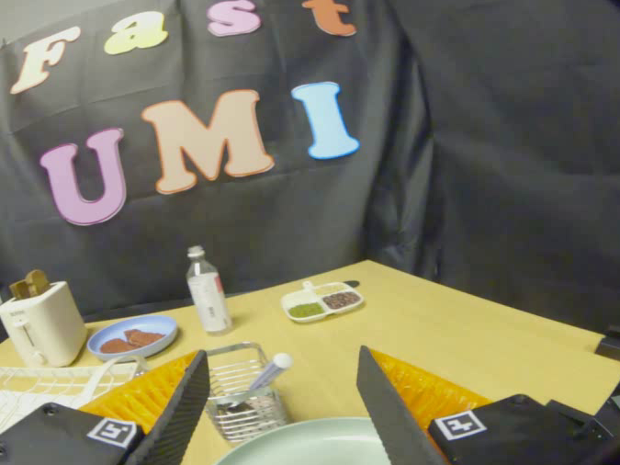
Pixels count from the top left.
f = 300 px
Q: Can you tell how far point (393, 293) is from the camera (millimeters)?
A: 587 mm.
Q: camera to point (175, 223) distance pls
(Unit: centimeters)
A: 80.0 cm.
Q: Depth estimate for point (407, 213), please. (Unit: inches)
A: 35.7 in.
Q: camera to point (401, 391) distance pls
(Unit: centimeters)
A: 9.9 cm.
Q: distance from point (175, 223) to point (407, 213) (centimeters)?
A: 69.7 cm.
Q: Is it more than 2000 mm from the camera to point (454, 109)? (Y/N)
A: N.
